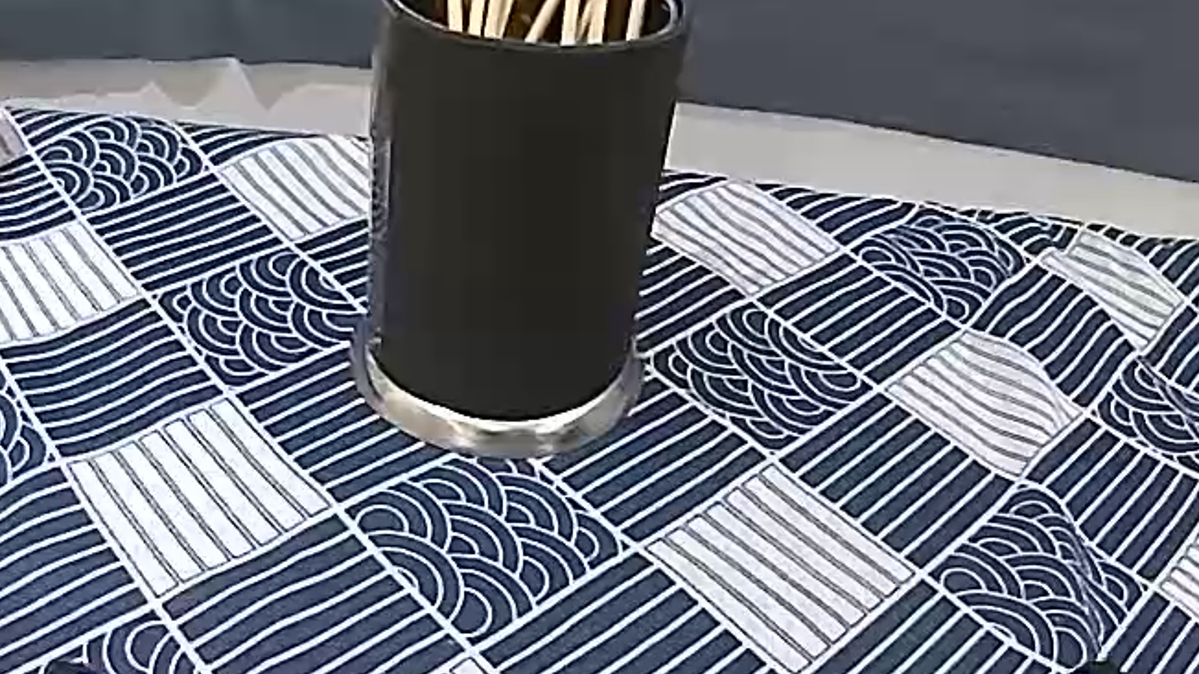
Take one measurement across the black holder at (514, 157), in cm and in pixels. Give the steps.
Actual size ≈ 9.7 cm
Opposite edges: (373, 192), (649, 226)
Size in pixels = √((649 - 373)² + (226 - 192)²) = 278 px
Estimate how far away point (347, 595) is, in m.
0.368
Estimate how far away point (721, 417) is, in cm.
45.8
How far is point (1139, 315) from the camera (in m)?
0.550
